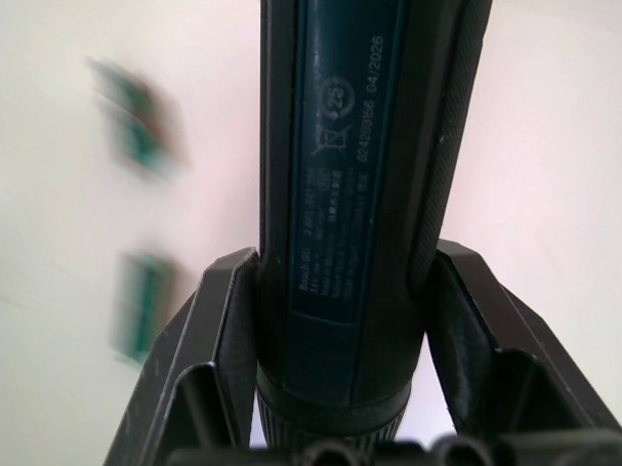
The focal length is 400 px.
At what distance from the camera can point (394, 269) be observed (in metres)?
0.070

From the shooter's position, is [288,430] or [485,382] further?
[288,430]

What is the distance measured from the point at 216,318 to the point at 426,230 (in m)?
0.039

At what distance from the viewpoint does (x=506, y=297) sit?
0.068m

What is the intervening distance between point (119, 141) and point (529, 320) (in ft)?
0.584

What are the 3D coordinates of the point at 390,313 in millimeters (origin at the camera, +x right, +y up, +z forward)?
(15, -15, 74)

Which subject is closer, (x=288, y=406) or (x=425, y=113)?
(x=425, y=113)

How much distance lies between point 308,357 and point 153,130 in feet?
0.465

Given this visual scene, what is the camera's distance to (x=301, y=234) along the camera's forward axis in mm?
68

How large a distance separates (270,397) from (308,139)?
0.058m

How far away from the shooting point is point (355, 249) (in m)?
0.067

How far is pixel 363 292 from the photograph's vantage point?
70 mm

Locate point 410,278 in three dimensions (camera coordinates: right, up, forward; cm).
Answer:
(1.8, -0.8, 7.3)

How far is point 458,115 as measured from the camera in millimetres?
63

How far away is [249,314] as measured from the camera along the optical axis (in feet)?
0.264

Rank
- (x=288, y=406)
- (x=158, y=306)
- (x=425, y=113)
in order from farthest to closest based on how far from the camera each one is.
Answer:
1. (x=158, y=306)
2. (x=288, y=406)
3. (x=425, y=113)

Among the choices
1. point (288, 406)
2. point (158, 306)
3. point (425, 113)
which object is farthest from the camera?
point (158, 306)

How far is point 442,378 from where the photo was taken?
0.257ft

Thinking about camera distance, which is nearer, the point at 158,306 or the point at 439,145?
the point at 439,145

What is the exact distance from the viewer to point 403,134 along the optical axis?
0.199 ft

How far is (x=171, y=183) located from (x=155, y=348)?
12.5cm

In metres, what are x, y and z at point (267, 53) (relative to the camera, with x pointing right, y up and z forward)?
(-0.007, 0.029, 0.064)
